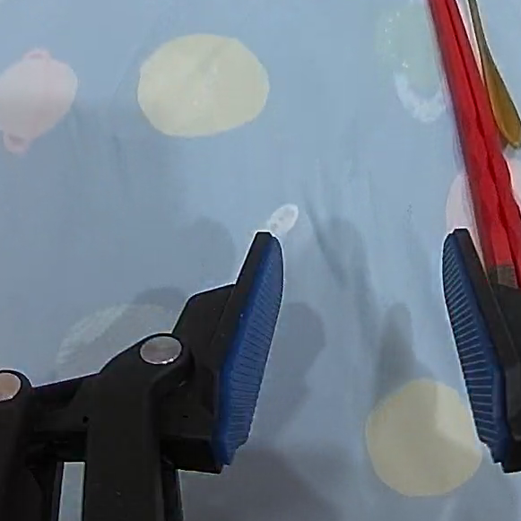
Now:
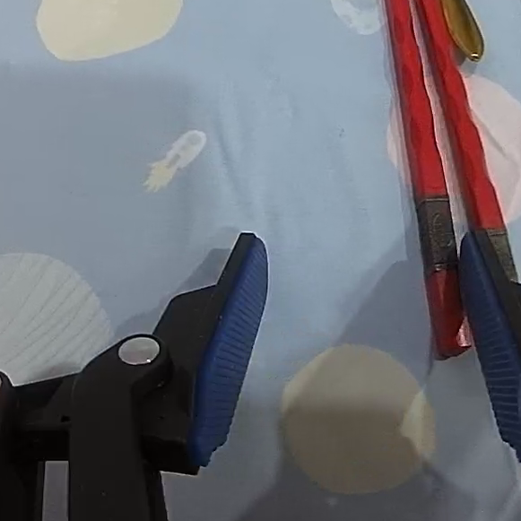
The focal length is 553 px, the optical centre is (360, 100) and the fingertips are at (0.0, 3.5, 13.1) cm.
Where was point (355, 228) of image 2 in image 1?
[422, 290]
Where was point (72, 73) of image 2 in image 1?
[170, 145]
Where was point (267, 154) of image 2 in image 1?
[350, 228]
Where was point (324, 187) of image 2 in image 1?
[397, 256]
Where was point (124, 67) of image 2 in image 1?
[219, 144]
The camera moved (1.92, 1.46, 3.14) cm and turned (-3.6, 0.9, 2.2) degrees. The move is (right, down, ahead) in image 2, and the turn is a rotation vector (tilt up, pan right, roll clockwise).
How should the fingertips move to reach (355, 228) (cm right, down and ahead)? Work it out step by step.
Match in image 1: (422, 290)
Lens distortion: small
Without the rotation = (422, 290) rotated by (3.6, -0.9, -2.2) degrees = (419, 249)
Shift in x = 419 − 355 = 64 px
Pixels from centre = 419 − 360 = 59 px
Depth = (focal length × move right − pixels from centre × move ahead) ÷ shift = (553 × 1.92 − 59 × 3.14) ÷ 64 = (1061.76 − 185.26) ÷ 64 = 876.5 ÷ 64 = 13.7 cm
Right of the camera = (x − centre x) × depth ÷ focal length = (355 − 360) × 13.7 ÷ 553 = -0.1 cm
Down from the camera = (y − centre y) × depth ÷ focal length = (228 − 100) × 13.7 ÷ 553 = 3.2 cm
From the fingertips = (right, down, depth) − fingertips = (-0.1, 3.2, 13.7) − (0.0, 3.5, 13.1) = (-0.1, -0.3, 0.6) cm
If I closed now, would that point be between the fingertips? maybe
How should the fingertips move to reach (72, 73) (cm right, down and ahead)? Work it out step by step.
Match in image 1: (170, 145)
Lens distortion: too large to triangulate
Depth by eye ≈ 14.3 cm
Right of the camera ≈ -8.3 cm
Down from the camera ≈ -0.8 cm
From the fingertips = (right, down, depth) − fingertips = (-8.3, -0.8, 14.3) − (0.0, 3.5, 13.1) = (-8.3, -4.3, 1.2) cm
If I closed now, would that point be between the fingertips? no
